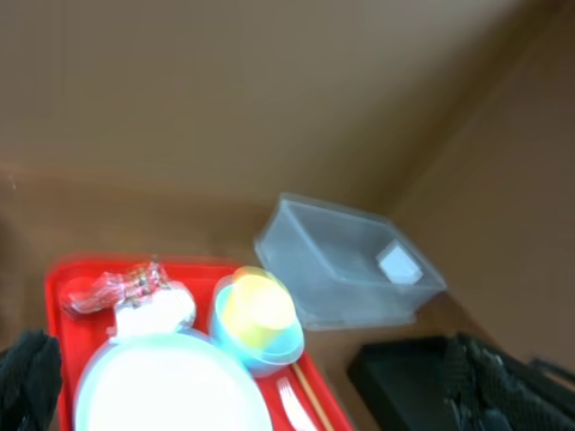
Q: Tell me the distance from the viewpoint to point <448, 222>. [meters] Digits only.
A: 0.985
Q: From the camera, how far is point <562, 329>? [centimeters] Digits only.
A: 80.4
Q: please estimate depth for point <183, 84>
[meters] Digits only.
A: 0.570
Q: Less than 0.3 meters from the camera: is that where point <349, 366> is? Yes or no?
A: No.
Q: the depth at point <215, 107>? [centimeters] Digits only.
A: 62.4
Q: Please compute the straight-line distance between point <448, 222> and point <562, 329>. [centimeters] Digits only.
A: 31.1
